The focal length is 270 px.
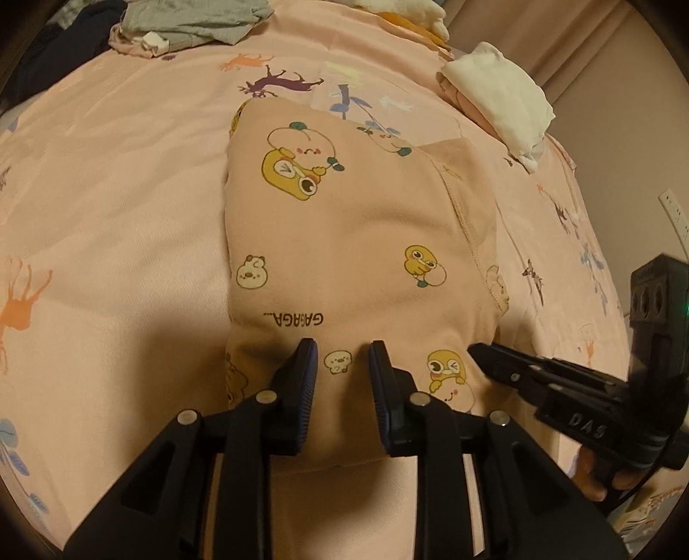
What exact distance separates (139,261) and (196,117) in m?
0.143

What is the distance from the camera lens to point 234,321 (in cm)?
10.6

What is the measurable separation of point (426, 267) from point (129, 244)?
0.167 m

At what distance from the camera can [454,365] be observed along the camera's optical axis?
0.451ft

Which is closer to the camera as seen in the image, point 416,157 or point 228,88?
point 416,157

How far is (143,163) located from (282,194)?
4.68 inches

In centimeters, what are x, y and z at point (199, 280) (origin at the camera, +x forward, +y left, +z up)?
(11.5, 7.2, 0.0)

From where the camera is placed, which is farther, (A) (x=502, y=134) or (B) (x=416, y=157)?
(A) (x=502, y=134)

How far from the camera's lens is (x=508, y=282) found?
0.214 metres

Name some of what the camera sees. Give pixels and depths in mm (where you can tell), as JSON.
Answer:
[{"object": "small pink garment", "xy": [353, 241], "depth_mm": 132}, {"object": "pink bedspread", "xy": [107, 215]}, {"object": "grey-green crumpled garment", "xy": [189, 21]}, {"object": "wall outlet", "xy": [674, 211]}]

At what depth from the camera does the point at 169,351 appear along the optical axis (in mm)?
96

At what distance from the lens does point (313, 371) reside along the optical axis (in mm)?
95

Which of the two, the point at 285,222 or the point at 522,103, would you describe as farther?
the point at 522,103

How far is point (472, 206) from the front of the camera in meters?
0.165

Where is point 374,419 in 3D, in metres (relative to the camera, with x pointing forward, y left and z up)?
(0.106, -0.013, -0.061)

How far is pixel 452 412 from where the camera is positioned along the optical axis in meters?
0.068

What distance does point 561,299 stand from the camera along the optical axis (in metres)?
0.262

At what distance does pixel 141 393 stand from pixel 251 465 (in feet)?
0.246
